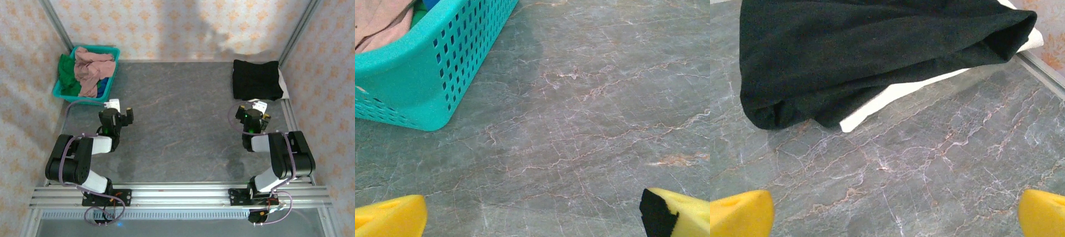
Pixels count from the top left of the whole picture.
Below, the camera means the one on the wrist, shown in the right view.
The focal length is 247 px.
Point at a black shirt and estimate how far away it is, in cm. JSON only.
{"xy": [875, 29], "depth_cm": 20.6}
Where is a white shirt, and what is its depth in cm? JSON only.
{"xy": [906, 92], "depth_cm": 21.5}
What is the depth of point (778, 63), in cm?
18.5
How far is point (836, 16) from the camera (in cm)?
22.3
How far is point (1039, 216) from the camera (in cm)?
8.1
